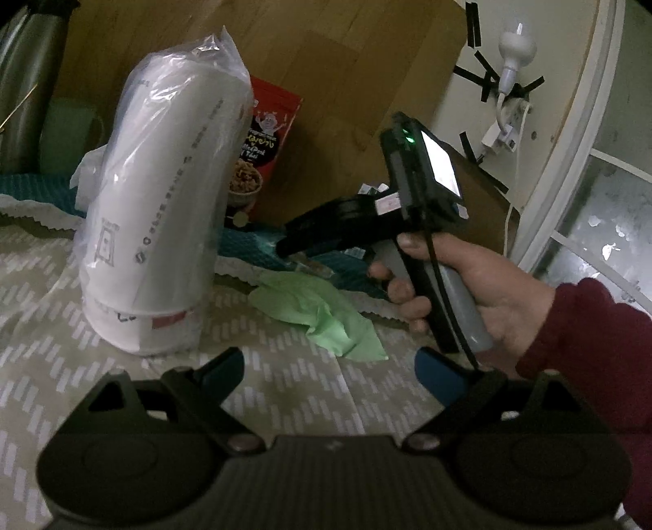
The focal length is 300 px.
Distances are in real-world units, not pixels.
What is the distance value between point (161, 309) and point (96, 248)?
4.7 cm

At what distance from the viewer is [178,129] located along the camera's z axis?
0.338 feet

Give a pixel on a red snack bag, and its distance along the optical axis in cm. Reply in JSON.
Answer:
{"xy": [264, 142], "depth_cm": 32.2}

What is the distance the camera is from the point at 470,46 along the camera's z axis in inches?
16.20

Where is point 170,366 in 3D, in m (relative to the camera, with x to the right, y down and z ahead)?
(-0.090, 0.048, 0.144)

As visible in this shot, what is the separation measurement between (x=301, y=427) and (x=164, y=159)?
14.9cm

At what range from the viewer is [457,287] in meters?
0.214

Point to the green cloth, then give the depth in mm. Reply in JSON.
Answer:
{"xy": [322, 310], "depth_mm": 243}

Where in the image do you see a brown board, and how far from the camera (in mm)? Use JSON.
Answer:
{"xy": [326, 62], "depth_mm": 371}

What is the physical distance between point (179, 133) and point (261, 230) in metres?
0.296

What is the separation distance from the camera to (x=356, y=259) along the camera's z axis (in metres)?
0.460

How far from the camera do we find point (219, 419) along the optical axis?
0.069 meters

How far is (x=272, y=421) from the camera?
147mm

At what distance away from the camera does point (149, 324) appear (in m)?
0.135

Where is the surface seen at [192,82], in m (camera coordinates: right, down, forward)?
(-0.059, -0.082, 0.097)

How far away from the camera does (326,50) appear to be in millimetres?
360

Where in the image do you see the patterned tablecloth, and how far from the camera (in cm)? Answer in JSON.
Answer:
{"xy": [285, 392], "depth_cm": 17.1}

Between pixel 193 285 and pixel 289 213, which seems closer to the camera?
pixel 193 285

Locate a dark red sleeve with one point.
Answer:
(591, 346)

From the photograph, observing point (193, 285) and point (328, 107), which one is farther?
point (328, 107)

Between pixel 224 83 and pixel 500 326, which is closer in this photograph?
pixel 224 83

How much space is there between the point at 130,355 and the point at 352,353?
163 mm
